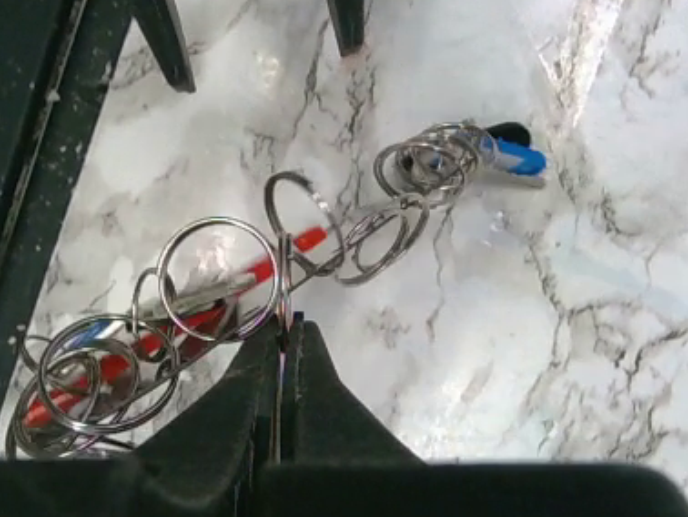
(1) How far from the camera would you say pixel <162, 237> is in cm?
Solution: I'd estimate 29.1 centimetres.
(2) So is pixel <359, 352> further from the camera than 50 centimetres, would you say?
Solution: nope
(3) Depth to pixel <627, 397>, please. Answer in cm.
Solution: That's 27.7 centimetres.
